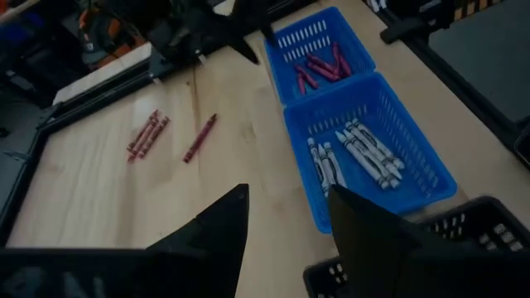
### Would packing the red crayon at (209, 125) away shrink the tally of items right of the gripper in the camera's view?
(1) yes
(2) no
(2)

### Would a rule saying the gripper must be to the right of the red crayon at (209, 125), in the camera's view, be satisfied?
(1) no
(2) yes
(2)

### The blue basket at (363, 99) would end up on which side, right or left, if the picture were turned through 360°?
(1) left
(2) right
(2)

